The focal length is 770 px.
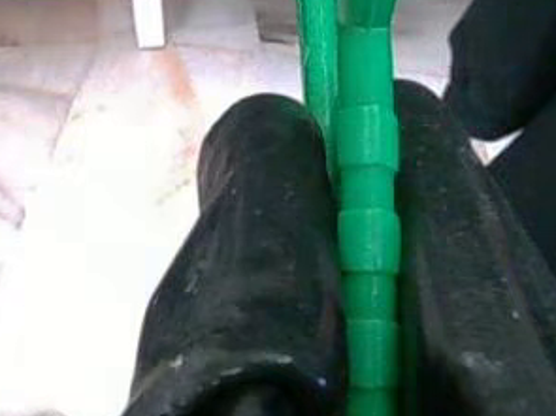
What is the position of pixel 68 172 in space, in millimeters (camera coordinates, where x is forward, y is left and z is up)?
(982, 271, 47)

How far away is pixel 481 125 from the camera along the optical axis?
1.566 feet

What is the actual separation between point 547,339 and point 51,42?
1.109 meters

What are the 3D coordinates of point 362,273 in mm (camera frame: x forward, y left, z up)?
(67, -7, -6)

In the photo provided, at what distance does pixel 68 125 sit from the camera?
1.015 m

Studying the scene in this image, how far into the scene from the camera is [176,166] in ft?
3.266

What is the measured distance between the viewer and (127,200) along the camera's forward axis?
967mm

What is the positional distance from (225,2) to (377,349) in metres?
1.127

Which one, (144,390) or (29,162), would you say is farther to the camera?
(29,162)

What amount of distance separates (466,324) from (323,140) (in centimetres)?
2.7

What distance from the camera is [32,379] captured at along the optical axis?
854 mm

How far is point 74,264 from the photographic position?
3.025ft

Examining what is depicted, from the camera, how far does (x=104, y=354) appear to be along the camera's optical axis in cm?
87.2

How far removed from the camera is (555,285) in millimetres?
64

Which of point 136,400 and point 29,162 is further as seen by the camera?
point 29,162

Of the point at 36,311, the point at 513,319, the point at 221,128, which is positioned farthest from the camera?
the point at 36,311

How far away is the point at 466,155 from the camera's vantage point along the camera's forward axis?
0.076 m

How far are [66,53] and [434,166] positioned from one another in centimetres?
107.2

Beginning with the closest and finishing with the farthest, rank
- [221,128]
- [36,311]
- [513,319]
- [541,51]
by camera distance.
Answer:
[513,319] → [221,128] → [541,51] → [36,311]

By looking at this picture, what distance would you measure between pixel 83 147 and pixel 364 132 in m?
0.970

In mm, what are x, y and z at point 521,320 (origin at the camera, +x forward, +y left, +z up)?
(60, -19, -9)

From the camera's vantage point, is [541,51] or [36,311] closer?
[541,51]

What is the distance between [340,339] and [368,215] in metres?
0.013
